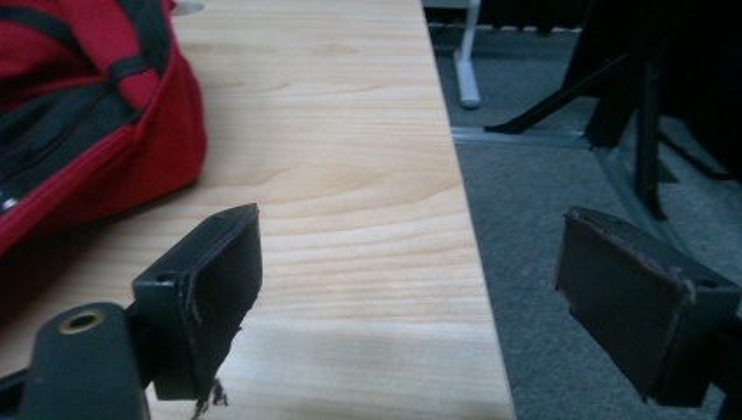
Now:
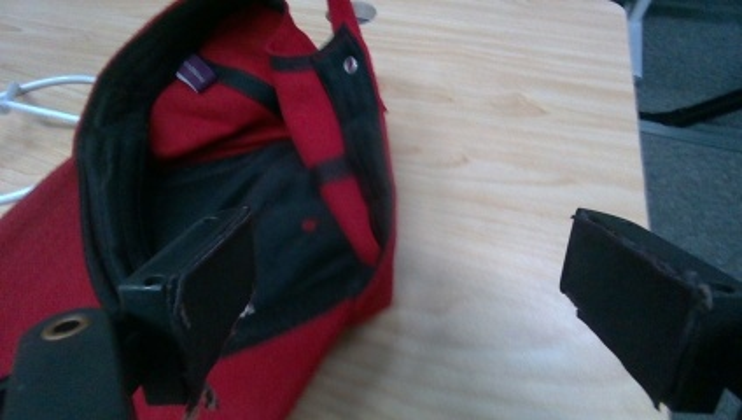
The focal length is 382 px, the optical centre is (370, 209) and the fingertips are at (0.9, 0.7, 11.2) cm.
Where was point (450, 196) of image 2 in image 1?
[271, 108]
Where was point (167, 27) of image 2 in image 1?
out of view
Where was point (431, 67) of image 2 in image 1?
[255, 34]
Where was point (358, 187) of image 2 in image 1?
[157, 74]
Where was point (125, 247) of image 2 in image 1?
out of view
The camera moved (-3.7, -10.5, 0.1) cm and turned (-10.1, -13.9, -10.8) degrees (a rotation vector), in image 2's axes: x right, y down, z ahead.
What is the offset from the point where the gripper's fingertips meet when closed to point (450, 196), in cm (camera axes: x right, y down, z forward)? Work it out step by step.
Same point in image 1: (271, 108)
Lens distortion: small
Without the rotation = (271, 108) rotated by (10.1, 13.9, 10.8) degrees = (390, 27)
Parallax in y = 27 - 196 = -169 px
Pixels from centre = 27 - 209 = -182 px
Depth = (focal length * move down - pixels from centre * move ahead) / parallax = (382 * (-10.5) - (-182) * 0.1) / (-169) = (-4011 - (-18.2)) / (-169) = -3992.8 / (-169) = 23.6 cm
Right of the camera = (x - centre x) * depth / focal length = (450 - 370) * 23.6 / 382 = 4.9 cm
Down from the camera = (y - centre y) * depth / focal length = (196 - 209) * 23.6 / 382 = -0.8 cm
Offset = (right, down, depth) - fingertips = (4.9, -0.8, 23.6) - (0.9, 0.7, 11.2) = (4.0, -1.5, 12.4) cm
Between the fingers? no
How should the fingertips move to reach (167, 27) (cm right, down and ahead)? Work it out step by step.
Same point in image 1: out of view, so can't triangulate
Estimated depth ≈ 21.8 cm
Right of the camera ≈ -11.7 cm
Down from the camera ≈ -10.5 cm
Offset = (right, down, depth) - fingertips = (-11.7, -10.5, 21.8) - (0.9, 0.7, 11.2) = (-12.6, -11.2, 10.6) cm
Between the fingers? no
